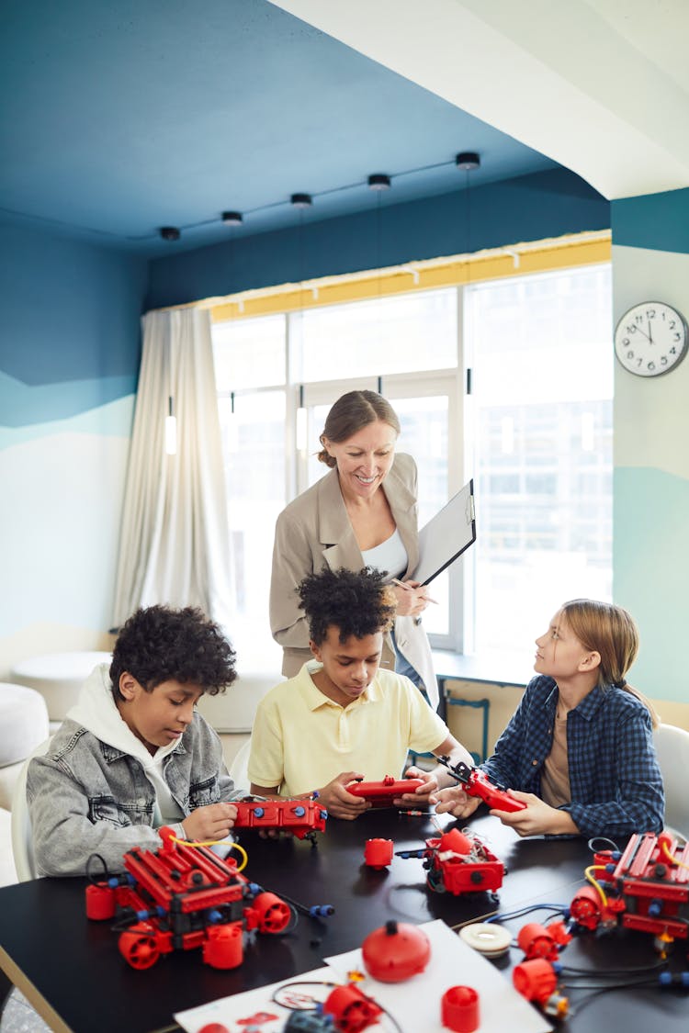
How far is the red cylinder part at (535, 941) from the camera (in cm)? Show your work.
Endpoints: (516, 942), (556, 942)
Physical size ≈ 5.1 cm
Size in the image = 556 − 516 = 40 px
Focal length ≈ 900 px
Depth = focal length × physical size ÷ size in the image = 900 × 5.1 ÷ 40 = 114.8 cm
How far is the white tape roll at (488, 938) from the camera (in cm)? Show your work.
Endpoints: (459, 937), (512, 937)
Physical size ≈ 6.9 cm
Size in the image = 512 − 459 = 53 px
Depth = focal length × physical size ÷ size in the image = 900 × 6.9 ÷ 53 = 117.2 cm
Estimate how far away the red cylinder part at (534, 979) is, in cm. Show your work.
Endpoints: (538, 958), (539, 1005)
Physical size ≈ 5.5 cm
Size in the image = √((539 − 538)² + (1005 − 958)²) = 47 px
Depth = focal length × physical size ÷ size in the image = 900 × 5.5 ÷ 47 = 105.3 cm
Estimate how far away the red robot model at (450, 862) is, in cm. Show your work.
Endpoints: (396, 856), (497, 857)
Physical size ≈ 15.1 cm
Size in the image = √((497 − 396)² + (857 − 856)²) = 101 px
Depth = focal length × physical size ÷ size in the image = 900 × 15.1 ÷ 101 = 134.6 cm
